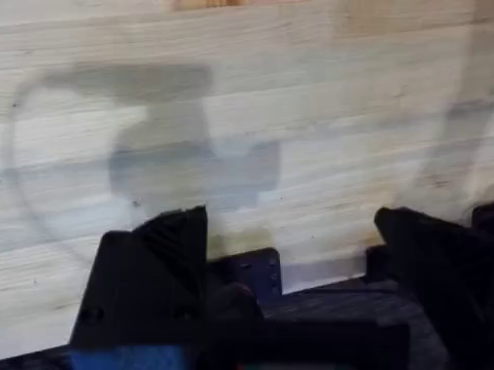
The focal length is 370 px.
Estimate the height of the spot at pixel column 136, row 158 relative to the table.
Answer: The spot at pixel column 136, row 158 is 0.0 inches above the table.
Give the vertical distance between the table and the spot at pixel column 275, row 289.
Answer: The spot at pixel column 275, row 289 is 0.6 inches above the table.
